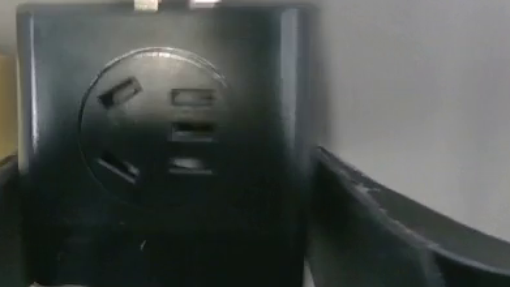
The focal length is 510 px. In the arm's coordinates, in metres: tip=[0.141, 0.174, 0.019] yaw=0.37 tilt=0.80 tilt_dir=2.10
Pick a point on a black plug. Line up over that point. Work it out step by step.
Black plug: at (166, 118)
Going straight down, the gripper lands at: (172, 152)
Offset right in the image ≈ 0.007 m
Offset up in the image ≈ 0.018 m
Image right, in the arm's axes = (cos(yaw), sin(yaw)) = (cos(0.37), sin(0.37)) = (0.932, 0.362)
Image up, in the arm's axes = (-sin(yaw), cos(yaw)) = (-0.362, 0.932)
Move = offset right × image right + offset up × image up = 0.007 × (0.932, 0.362) + 0.018 × (-0.362, 0.932) = (0.000, 0.019) m
Target = tip + move = (0.141, 0.174) + (0.000, 0.019) = (0.141, 0.193) m
Length of the move = √(0.000² + 0.019²) = 0.019 m
Lined up before moving (within 0.02 m)? 0.019 < 0.02, so yes
